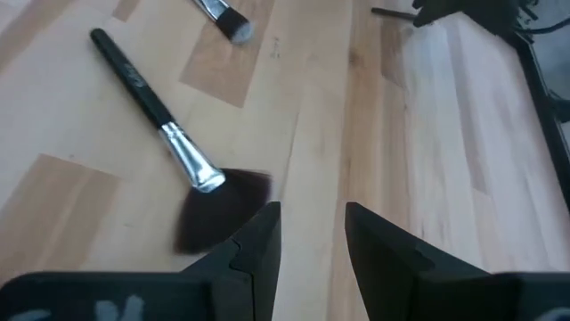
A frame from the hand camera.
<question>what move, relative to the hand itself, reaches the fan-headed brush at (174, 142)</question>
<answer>7.4 cm to the left, 0.9 cm up and 6.1 cm forward</answer>
